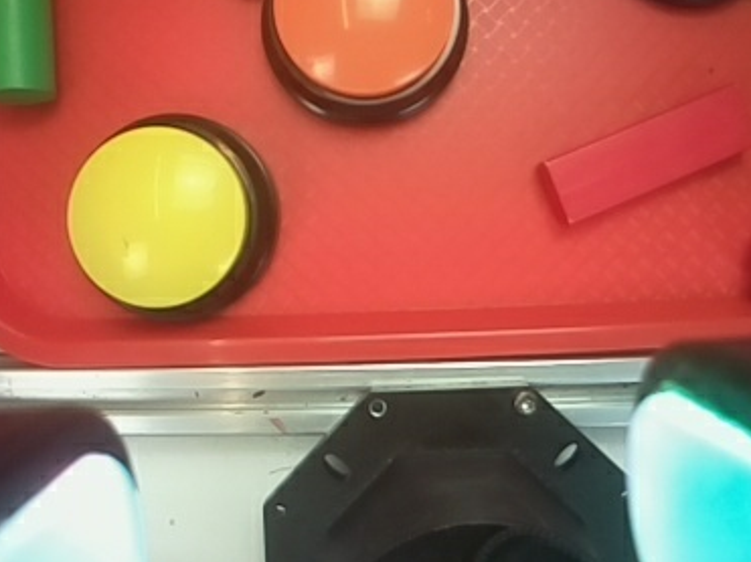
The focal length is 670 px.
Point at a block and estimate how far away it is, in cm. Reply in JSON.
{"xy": [650, 158], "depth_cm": 28.4}
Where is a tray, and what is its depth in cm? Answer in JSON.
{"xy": [391, 310], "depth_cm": 29.3}
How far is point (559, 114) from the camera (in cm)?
29.8
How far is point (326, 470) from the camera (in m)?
0.274
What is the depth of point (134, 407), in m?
0.286
